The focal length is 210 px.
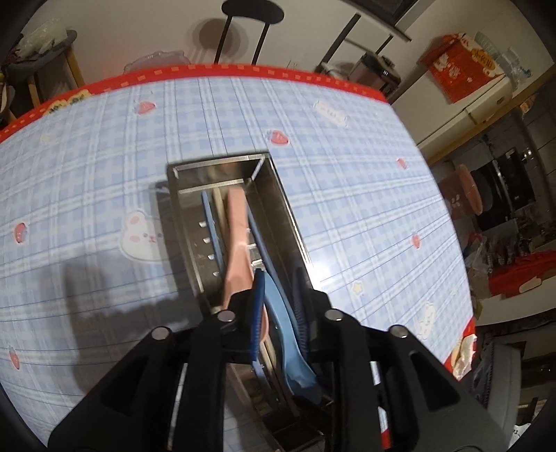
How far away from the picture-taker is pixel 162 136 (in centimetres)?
20.3

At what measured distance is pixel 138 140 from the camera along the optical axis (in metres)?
0.190

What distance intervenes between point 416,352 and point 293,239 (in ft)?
0.455

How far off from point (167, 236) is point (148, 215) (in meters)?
0.028

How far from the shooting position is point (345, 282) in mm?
228

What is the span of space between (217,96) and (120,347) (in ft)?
1.025

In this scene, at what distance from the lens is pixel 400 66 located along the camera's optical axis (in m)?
1.157

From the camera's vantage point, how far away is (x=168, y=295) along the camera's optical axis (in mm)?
160

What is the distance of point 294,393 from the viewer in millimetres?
147

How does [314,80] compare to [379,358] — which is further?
[314,80]

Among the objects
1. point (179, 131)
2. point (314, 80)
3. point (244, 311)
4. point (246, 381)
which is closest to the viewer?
point (244, 311)

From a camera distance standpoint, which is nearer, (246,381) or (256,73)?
(246,381)

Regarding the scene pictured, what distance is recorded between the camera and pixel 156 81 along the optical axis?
0.222m

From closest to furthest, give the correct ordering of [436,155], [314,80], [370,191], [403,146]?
1. [370,191]
2. [314,80]
3. [403,146]
4. [436,155]

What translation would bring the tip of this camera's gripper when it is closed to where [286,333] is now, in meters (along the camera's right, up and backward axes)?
(0.008, -0.061, -0.038)

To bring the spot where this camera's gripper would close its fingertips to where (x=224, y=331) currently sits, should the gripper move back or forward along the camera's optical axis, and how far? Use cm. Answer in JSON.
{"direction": "back", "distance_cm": 5.8}

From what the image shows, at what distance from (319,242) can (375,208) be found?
11.7cm

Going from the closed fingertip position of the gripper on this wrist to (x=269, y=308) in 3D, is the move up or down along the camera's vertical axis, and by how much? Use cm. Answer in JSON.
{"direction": "down", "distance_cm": 3.8}

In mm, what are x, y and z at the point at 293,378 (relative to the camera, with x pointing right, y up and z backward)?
(14, -140, -156)

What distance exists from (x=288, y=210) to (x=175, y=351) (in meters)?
0.143

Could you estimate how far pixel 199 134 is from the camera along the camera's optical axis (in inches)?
8.68

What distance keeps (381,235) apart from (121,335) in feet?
1.067

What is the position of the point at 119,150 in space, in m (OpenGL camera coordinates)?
(-0.174, 0.080, -0.178)

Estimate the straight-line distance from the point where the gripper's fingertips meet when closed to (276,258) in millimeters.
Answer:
74

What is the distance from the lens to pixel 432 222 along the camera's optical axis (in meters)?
0.345

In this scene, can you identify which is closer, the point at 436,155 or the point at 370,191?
the point at 370,191

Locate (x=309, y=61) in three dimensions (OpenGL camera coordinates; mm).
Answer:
(193, 1006, -1038)
